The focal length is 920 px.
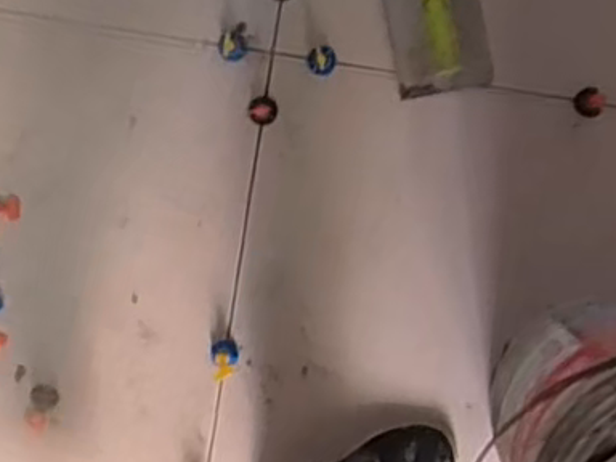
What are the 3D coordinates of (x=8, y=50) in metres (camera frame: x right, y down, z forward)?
(-0.341, -0.206, 1.040)

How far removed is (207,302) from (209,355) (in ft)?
0.201

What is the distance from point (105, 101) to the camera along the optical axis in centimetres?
103.9

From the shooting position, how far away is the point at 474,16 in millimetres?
983

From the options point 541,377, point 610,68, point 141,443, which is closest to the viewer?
point 541,377

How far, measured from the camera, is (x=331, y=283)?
3.492 ft

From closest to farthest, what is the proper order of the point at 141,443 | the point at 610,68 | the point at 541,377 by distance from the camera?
the point at 541,377 < the point at 610,68 < the point at 141,443

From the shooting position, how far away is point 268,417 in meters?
1.077

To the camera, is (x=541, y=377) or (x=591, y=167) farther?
(x=591, y=167)

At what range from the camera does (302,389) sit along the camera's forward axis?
1073 millimetres

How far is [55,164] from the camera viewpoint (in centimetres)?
105.3

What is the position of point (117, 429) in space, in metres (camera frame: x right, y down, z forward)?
(-0.222, 0.231, 1.096)

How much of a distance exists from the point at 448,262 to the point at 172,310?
0.321m

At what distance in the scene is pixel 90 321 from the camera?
1.070 m

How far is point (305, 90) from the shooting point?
1.015 meters

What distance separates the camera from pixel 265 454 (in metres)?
1.082

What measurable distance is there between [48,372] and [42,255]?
0.137 metres

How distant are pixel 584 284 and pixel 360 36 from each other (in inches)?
14.88

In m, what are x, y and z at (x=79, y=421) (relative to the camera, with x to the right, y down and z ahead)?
(-0.266, 0.221, 1.091)

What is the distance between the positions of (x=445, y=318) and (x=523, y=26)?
0.337 meters

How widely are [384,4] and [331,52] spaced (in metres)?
0.079

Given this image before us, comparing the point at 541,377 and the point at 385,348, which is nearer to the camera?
the point at 541,377

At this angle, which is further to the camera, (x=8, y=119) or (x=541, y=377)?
(x=8, y=119)
